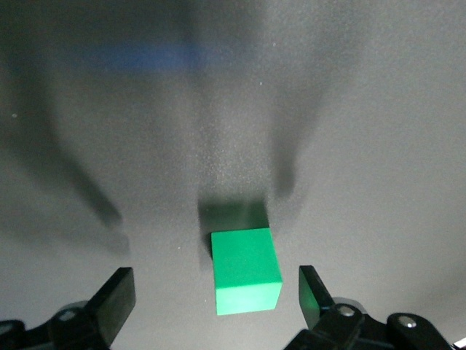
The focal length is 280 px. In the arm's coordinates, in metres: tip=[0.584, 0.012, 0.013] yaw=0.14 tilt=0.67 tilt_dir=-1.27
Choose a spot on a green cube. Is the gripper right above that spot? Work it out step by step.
Green cube: at (246, 269)
Going straight down, the gripper lands at: (217, 284)
Offset right in the image: about 0.016 m
Offset up in the image: about 0.022 m
Image right, in the arm's axes = (cos(yaw), sin(yaw)) = (cos(0.14), sin(0.14)) = (0.990, 0.140)
Image up, in the arm's axes = (-sin(yaw), cos(yaw)) = (-0.140, 0.990)
Move = offset right * image right + offset up * image up = 0.016 * (0.990, 0.140) + 0.022 * (-0.140, 0.990) = (0.013, 0.024) m
New position = tip + move = (0.584, 0.012) + (0.013, 0.024) = (0.597, 0.036) m
Length of the move = sqrt(0.013^2 + 0.024^2) = 0.027 m
Lined up (within 0.02 m)? 0.027 >= 0.02, so no
